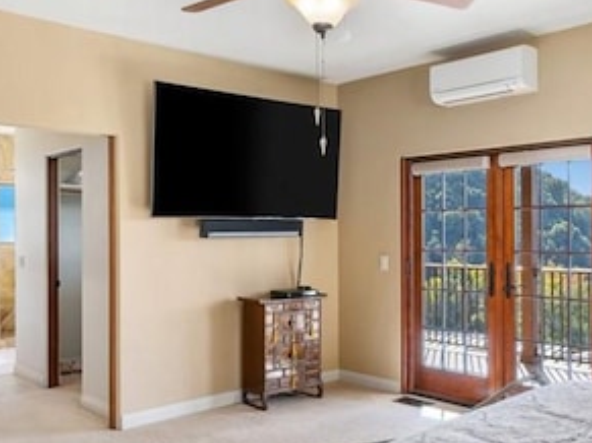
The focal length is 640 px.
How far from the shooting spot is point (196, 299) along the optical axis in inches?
197

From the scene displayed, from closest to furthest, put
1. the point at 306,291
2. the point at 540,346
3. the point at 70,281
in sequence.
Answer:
the point at 540,346 < the point at 306,291 < the point at 70,281

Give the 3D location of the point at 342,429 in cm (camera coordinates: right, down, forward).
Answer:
(33, 144, 434)

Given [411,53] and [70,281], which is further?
[70,281]

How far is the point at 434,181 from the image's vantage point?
522 centimetres

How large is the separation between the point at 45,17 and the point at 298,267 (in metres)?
2.68

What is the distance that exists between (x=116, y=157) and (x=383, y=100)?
88.4 inches

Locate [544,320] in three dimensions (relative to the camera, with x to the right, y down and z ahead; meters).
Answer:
(1.76, 0.70, 4.40)

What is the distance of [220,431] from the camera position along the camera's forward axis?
439 cm

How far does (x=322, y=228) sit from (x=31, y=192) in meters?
2.67

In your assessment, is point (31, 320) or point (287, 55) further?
point (31, 320)

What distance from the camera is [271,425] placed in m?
4.50

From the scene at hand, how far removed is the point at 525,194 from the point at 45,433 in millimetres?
3743

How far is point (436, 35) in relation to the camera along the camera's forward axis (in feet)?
14.5

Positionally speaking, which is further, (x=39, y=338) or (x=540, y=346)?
(x=39, y=338)

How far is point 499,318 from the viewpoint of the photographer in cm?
464

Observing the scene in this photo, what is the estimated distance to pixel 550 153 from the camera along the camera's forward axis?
4.34 m

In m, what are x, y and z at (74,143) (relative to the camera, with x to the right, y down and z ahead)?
(-1.78, -0.62, 5.46)

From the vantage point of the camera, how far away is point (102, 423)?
4639 millimetres

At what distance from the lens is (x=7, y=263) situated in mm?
7559

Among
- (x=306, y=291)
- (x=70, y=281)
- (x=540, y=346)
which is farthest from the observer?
(x=70, y=281)

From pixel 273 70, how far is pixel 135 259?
6.51 feet

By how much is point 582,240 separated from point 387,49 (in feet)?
6.41
